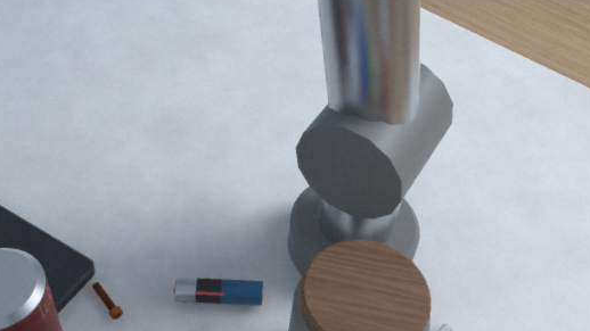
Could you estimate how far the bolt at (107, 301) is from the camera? 54.3 cm
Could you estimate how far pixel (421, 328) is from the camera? 42.9 cm
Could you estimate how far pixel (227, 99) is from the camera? 70.6 cm
